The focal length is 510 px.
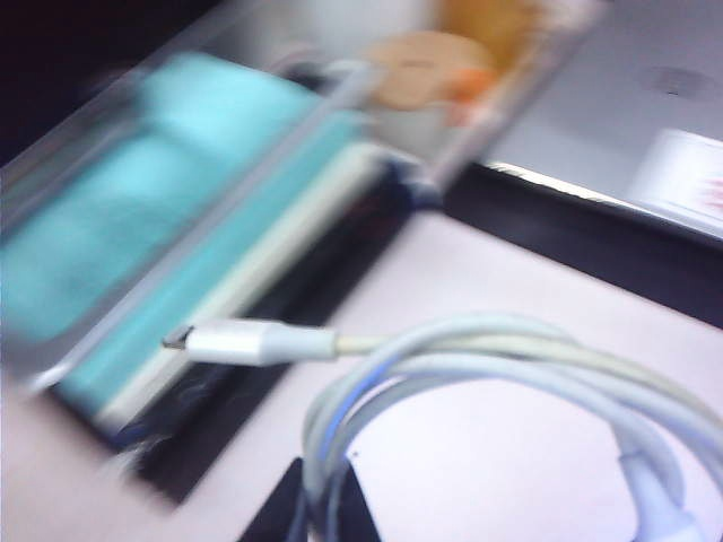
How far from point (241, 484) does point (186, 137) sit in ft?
0.812

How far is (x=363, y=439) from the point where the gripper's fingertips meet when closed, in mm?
250

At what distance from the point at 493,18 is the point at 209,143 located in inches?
10.68

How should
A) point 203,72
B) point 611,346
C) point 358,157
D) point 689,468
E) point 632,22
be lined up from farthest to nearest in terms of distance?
point 632,22 > point 203,72 > point 358,157 > point 611,346 > point 689,468

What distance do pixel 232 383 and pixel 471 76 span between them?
28.3cm

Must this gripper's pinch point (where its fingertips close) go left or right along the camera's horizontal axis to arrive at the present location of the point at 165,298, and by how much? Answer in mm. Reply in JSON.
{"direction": "left", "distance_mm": 112}

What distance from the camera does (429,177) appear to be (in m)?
0.462

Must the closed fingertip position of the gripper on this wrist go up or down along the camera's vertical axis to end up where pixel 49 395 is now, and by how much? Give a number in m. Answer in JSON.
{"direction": "down", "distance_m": 0.029}

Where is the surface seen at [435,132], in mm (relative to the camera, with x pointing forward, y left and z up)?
(431, -54, 117)

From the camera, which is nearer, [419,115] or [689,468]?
[689,468]

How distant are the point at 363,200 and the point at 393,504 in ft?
0.703

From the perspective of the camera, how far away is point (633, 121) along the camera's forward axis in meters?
0.437

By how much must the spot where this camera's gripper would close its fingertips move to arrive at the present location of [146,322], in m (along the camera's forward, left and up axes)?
(0.201, 0.120, 0.009)

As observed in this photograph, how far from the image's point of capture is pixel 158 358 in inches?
12.16

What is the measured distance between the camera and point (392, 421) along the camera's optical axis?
339 mm

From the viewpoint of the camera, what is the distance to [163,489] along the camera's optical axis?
12.03 inches

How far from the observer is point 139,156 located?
0.375 m

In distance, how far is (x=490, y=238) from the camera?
416mm

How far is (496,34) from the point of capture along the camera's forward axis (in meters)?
0.471

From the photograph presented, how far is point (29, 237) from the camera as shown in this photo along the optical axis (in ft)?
1.117

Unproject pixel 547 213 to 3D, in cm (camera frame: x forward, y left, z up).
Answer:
(41.8, -14.3, 4.8)

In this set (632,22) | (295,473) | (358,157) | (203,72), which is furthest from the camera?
(632,22)

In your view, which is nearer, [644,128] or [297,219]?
[297,219]

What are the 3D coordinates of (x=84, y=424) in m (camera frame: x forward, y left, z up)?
(0.309, 0.172, -0.091)

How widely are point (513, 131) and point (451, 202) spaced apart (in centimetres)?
8.5

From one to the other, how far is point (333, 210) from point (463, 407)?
0.553ft
